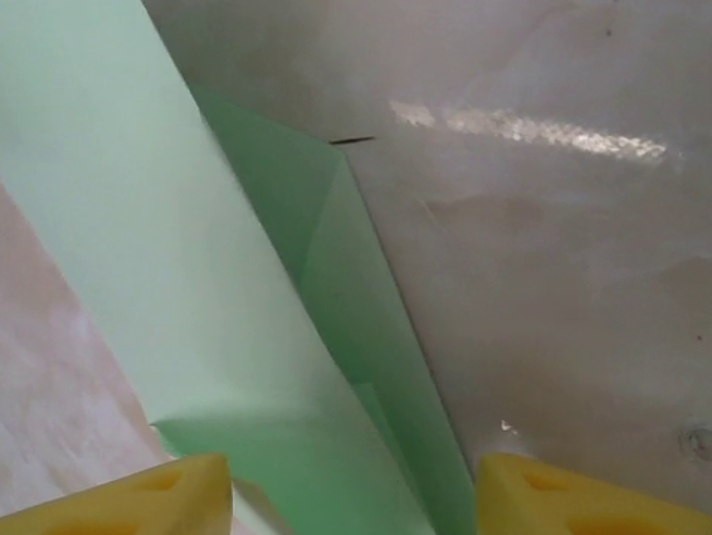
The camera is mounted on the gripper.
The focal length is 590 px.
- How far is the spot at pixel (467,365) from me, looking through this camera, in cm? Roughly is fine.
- 11 cm
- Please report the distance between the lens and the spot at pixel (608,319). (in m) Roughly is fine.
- 0.09 m
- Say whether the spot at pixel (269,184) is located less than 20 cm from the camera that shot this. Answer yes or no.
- Yes
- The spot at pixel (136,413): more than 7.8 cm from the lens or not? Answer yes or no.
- Yes
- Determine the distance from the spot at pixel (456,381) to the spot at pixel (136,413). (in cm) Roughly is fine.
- 10 cm
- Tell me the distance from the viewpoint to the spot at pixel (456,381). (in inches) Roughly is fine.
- 4 in
